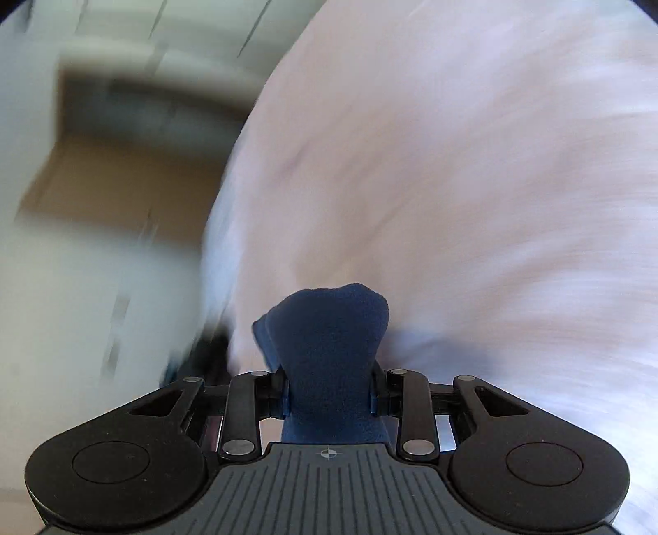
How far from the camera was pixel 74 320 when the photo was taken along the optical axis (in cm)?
141.7

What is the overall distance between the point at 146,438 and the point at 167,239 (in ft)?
7.175

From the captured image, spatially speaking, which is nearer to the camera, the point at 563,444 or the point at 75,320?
the point at 563,444

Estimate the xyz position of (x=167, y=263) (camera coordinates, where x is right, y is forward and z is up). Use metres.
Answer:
(-1.166, 1.950, 0.169)

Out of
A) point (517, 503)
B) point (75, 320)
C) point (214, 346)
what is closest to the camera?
point (517, 503)

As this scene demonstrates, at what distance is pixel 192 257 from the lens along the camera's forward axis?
2.073 m

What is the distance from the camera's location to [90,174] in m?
1.634

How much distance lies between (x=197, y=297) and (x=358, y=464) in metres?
2.138

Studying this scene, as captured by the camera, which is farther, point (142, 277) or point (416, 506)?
point (142, 277)

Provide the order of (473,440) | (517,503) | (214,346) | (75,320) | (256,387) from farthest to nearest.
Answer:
(75,320) → (214,346) → (256,387) → (473,440) → (517,503)

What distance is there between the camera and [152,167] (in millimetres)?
2021

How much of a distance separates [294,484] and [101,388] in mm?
1978

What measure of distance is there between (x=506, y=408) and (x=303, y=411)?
69 mm

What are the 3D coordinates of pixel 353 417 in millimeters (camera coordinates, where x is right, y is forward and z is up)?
(7, 104, -47)

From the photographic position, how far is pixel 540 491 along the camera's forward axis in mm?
38

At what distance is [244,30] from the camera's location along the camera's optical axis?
1.293m

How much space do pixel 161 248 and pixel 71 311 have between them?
808mm

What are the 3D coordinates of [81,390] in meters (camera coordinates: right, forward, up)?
(-1.485, 1.280, -0.606)

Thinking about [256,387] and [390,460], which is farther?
[256,387]

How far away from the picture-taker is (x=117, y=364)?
148.5 centimetres

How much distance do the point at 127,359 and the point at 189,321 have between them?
0.502m

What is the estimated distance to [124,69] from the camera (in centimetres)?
122.8

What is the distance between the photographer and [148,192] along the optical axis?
6.339 feet
